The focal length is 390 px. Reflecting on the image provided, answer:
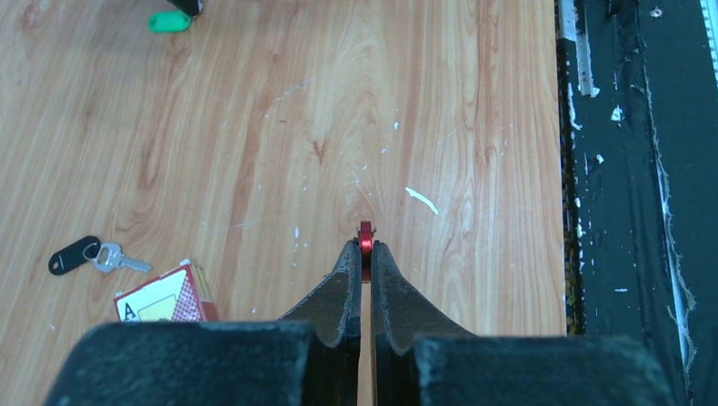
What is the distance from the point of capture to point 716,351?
0.843 feet

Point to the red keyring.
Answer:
[365, 240]

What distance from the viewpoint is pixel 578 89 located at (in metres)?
0.33

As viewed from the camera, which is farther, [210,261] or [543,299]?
[210,261]

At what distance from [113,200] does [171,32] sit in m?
0.18

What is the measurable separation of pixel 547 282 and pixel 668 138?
0.16 metres

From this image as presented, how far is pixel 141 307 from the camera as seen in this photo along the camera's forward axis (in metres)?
0.30

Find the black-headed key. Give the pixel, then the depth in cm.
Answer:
(74,255), 34.6 cm

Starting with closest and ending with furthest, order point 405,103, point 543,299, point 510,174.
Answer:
point 543,299 → point 510,174 → point 405,103

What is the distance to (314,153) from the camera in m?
0.35

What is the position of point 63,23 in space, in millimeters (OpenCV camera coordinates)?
(-322, -196, 435)

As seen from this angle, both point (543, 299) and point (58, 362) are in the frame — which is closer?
point (543, 299)

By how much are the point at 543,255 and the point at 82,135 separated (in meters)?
0.43

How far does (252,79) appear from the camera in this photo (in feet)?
1.25

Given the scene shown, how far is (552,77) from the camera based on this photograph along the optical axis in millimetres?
338

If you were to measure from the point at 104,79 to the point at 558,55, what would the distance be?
442 millimetres

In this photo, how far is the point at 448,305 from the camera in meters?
0.29

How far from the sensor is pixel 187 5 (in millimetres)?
387

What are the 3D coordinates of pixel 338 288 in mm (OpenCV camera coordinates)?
(-5, 22, 99)

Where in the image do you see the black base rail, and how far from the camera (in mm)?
(633, 164), 305 mm
